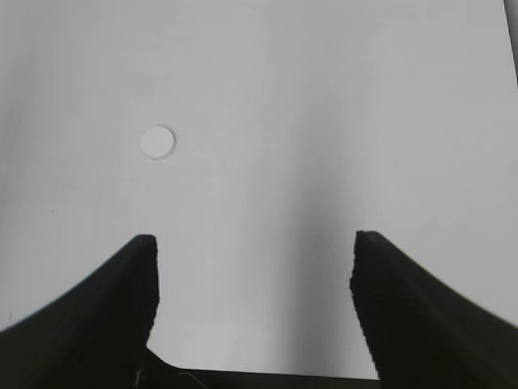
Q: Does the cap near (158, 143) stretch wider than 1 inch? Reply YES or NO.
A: YES
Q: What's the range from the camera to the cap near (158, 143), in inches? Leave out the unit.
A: 18.6
